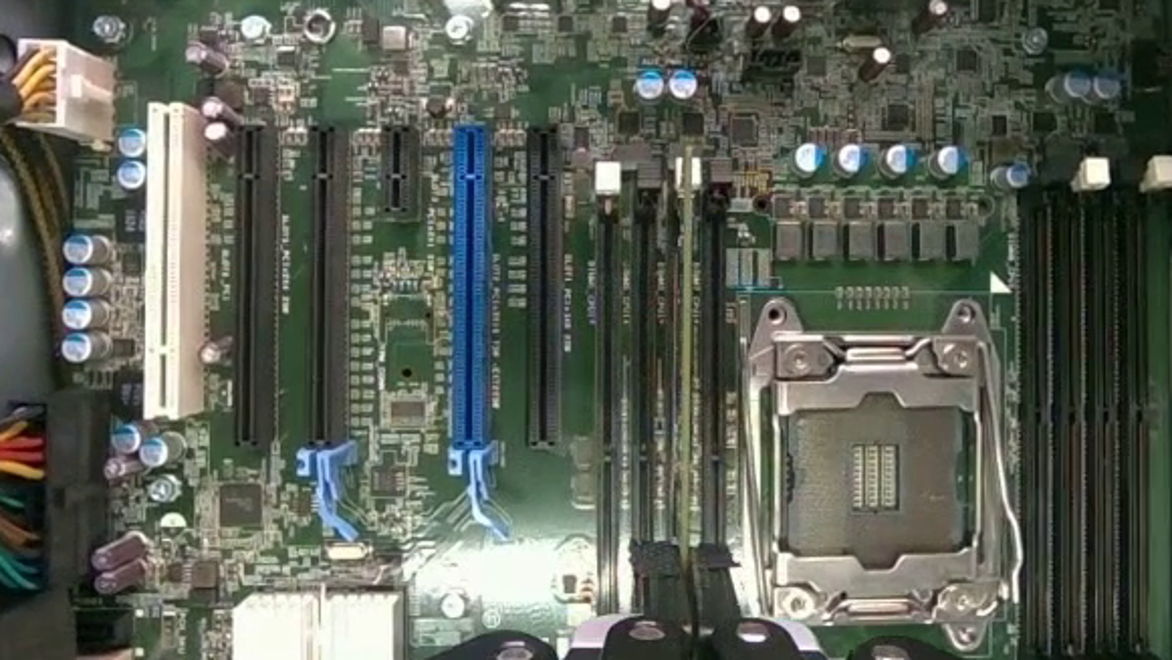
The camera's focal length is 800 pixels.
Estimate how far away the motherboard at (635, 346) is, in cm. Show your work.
Actual size ≈ 31.6 cm
Opposite edges: (78, 369), (1164, 325)
Size in the image = √((1164 − 78)² + (369 − 325)²) = 1087 px
Distance = focal length × actual size ÷ size in the image = 800 × 31.6 ÷ 1087 = 23.3 cm
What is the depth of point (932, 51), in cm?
23.5
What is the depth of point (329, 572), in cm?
22.6
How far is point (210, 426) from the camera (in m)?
0.226
